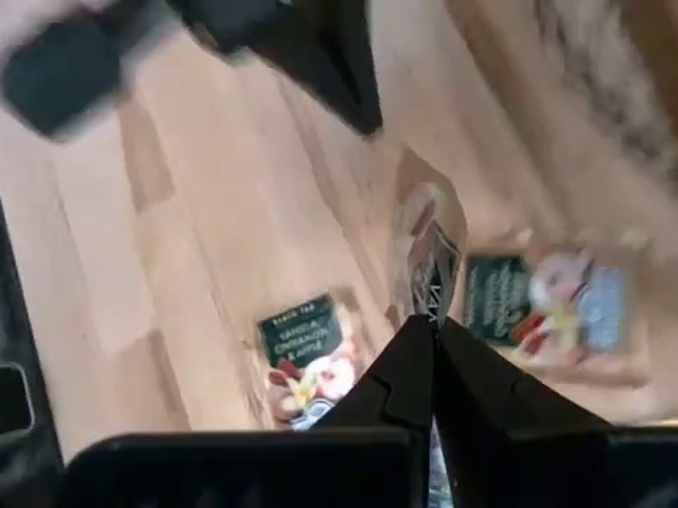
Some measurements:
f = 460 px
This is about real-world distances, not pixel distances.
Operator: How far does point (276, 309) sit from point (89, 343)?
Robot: 0.130 m
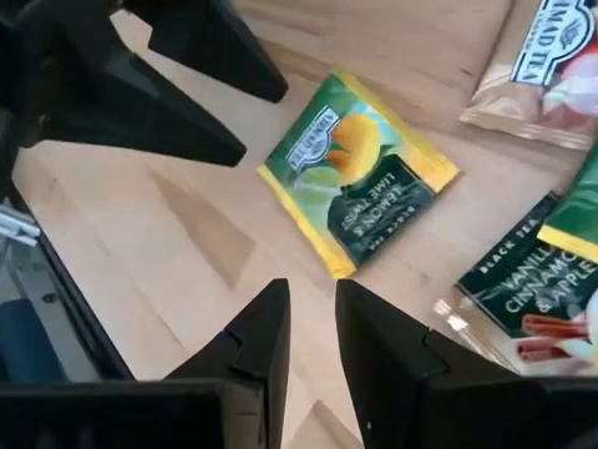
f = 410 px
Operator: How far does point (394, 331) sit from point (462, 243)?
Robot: 0.085 m
